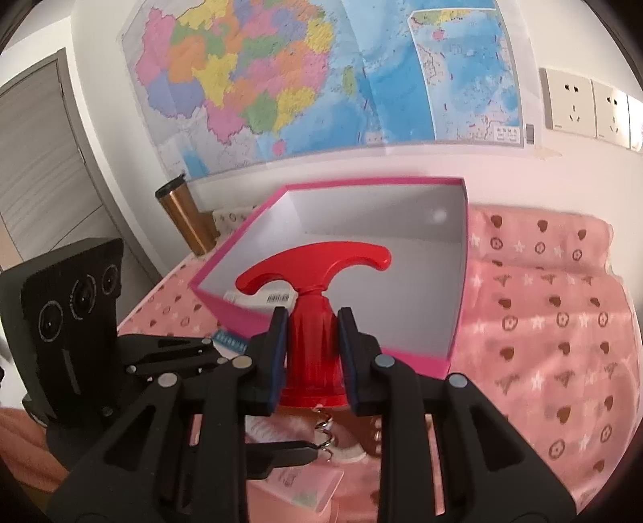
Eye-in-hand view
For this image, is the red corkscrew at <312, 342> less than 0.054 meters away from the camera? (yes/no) no
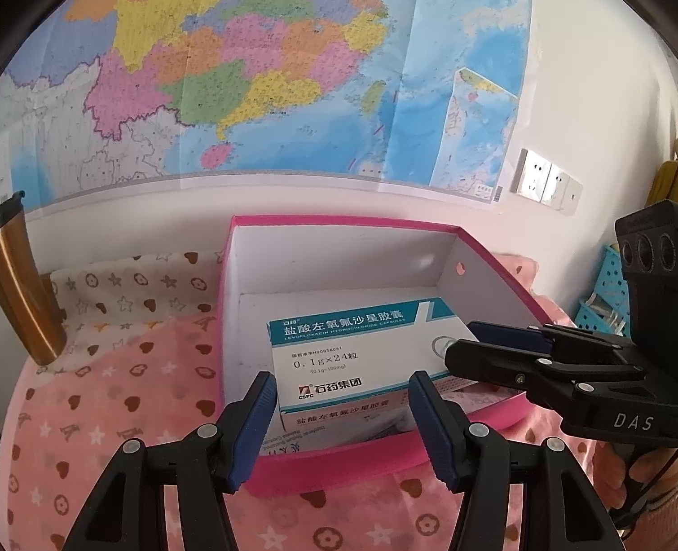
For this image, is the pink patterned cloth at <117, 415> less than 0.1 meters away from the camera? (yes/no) no
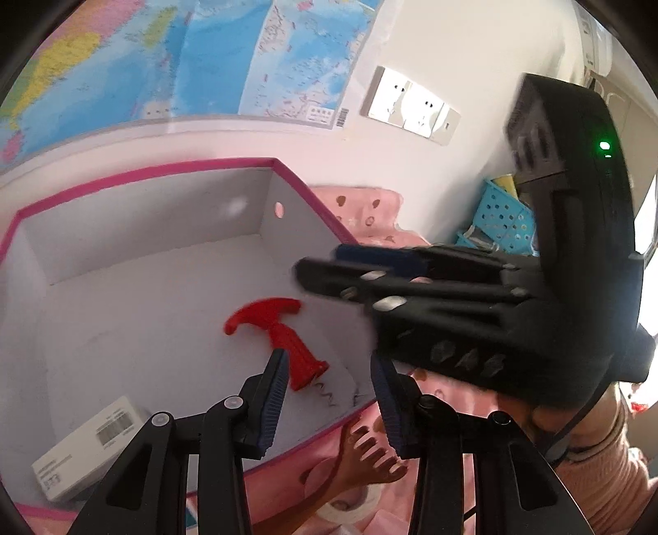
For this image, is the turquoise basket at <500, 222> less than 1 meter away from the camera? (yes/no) yes
